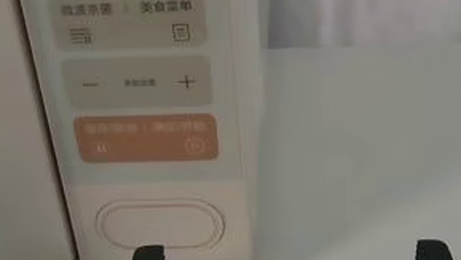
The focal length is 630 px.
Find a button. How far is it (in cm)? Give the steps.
Pixel: (163, 225)
Edges: (98, 224), (224, 224)
Size in the image = 224 - 98 = 126 px
Real size: about 5.6 cm
Distance = focal length * real size / size in the image = 630 * 5.6 / 126 = 28.0 cm
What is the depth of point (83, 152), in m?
0.263
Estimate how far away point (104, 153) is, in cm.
26.3
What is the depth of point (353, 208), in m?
0.348
